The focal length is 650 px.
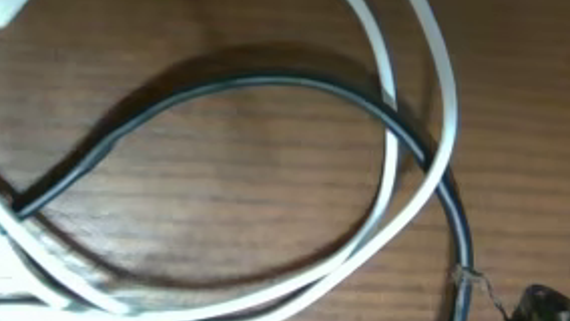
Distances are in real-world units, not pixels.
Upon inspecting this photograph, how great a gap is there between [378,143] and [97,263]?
0.250 ft

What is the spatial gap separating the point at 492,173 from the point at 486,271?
1.05 inches

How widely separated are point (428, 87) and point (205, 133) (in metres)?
0.06

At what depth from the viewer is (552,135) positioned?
0.18m

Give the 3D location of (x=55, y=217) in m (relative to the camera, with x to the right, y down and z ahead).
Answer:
(-0.056, 0.014, 0.153)

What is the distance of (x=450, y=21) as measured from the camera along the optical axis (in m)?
0.17

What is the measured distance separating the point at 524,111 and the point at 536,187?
2.1 cm

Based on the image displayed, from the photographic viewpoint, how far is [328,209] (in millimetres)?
170

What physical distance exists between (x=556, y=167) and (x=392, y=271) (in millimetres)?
50

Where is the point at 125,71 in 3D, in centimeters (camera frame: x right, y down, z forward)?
(-3.8, -2.1, 15.0)

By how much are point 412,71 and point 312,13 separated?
0.097ft

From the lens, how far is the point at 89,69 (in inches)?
5.81

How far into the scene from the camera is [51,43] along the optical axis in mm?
144

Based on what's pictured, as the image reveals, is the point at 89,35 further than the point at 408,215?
No

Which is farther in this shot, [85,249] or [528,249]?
[528,249]

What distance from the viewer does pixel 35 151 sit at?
5.84 inches

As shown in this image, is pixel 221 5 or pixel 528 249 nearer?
pixel 221 5

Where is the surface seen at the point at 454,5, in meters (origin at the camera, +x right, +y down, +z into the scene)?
(0.040, -0.038, 0.167)

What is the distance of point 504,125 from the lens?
17.7cm

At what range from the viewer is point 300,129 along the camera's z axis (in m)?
0.16

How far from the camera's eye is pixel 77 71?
147 millimetres
